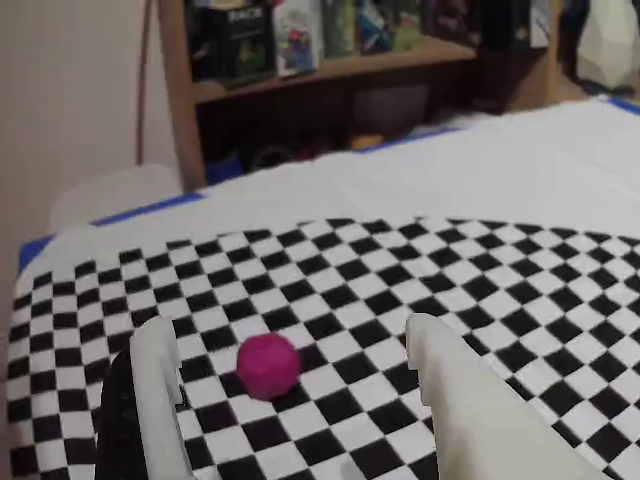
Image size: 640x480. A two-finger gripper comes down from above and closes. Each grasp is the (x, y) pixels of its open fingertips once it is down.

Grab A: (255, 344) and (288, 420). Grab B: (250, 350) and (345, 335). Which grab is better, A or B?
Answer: A

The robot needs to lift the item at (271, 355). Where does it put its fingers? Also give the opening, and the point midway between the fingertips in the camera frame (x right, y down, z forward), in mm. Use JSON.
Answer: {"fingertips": [[223, 388], [322, 369]], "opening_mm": 53, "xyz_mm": [-45, 74, 274]}

